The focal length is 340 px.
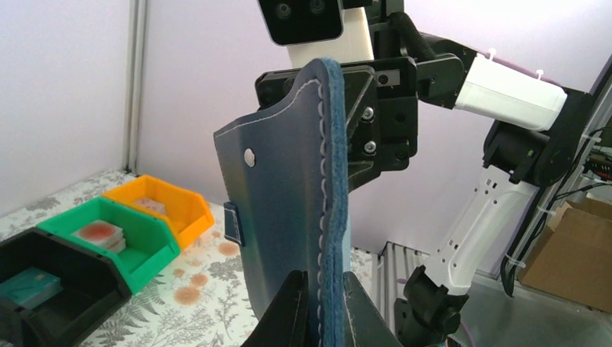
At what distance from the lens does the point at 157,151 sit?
0.919 meters

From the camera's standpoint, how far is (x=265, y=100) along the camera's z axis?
0.696 ft

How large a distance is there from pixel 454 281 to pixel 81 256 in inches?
21.65

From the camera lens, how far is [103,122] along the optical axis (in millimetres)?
808

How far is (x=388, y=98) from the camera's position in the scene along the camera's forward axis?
0.672 ft

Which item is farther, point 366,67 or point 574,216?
point 574,216

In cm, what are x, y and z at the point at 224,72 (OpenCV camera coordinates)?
(-19.4, -24.0, 80.8)

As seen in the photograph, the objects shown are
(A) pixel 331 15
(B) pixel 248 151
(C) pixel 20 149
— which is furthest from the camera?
(C) pixel 20 149

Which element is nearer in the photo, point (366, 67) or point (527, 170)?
point (366, 67)

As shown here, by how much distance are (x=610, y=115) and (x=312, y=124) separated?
84.4 cm

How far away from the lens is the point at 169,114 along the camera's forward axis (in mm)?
875

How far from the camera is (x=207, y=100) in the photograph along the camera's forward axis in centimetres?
84.2

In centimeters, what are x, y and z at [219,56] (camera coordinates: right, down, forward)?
(-20.4, -27.5, 79.7)

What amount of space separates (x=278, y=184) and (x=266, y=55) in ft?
2.375

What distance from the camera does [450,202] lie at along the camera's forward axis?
2.646ft

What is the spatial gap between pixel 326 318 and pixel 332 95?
1.85 inches

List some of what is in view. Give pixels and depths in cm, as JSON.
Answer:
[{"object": "teal card", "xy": [25, 283], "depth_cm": 50.2}]

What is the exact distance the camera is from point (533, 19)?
0.631 m
